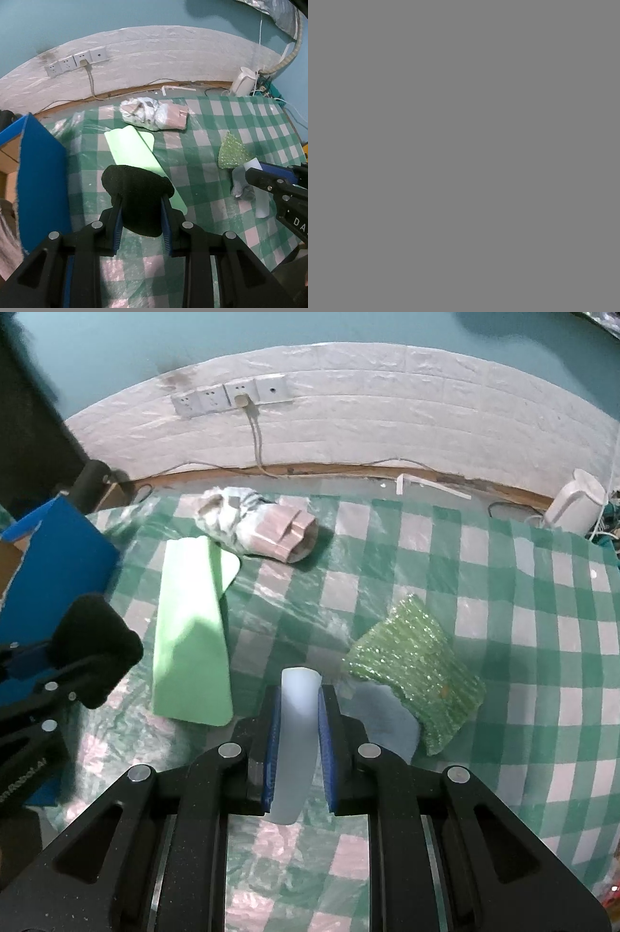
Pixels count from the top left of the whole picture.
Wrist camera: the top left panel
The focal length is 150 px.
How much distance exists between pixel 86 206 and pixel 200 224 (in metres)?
0.178

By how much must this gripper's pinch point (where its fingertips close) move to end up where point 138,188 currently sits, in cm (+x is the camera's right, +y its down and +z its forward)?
(0.0, -1.4, -2.0)

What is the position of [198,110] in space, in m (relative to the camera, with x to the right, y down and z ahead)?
(0.094, -0.092, 0.288)

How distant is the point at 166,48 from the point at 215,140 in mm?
630

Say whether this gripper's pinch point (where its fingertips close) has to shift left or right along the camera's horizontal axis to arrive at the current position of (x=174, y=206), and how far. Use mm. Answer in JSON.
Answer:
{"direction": "right", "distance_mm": 45}

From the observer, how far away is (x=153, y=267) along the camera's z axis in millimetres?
165

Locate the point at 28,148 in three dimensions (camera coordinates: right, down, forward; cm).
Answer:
(-15.4, -0.8, 13.1)

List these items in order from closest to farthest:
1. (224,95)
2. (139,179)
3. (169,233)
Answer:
(169,233), (139,179), (224,95)

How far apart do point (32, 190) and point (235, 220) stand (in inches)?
12.12

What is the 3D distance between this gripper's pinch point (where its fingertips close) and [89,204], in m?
0.108

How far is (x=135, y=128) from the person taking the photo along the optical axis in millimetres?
266

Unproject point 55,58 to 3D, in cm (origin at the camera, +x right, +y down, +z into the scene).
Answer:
(-47.6, -49.1, 48.2)

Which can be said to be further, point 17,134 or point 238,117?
point 238,117

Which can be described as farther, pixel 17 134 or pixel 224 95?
pixel 224 95

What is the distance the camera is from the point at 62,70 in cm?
56.1

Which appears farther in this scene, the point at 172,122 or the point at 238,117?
the point at 238,117

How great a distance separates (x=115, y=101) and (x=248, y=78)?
801 mm

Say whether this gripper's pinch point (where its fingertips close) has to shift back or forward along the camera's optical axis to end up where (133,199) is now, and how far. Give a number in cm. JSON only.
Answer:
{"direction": "back", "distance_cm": 2.6}

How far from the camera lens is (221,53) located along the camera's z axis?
0.666m

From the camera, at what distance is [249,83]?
649mm

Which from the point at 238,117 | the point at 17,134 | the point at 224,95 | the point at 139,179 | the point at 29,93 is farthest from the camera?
the point at 224,95

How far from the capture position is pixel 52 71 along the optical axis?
535 millimetres

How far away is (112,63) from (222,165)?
711 millimetres

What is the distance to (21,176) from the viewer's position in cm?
10.5

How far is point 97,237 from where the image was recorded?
0.217ft

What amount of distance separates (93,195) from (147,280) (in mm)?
155

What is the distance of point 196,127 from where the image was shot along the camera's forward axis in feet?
0.914
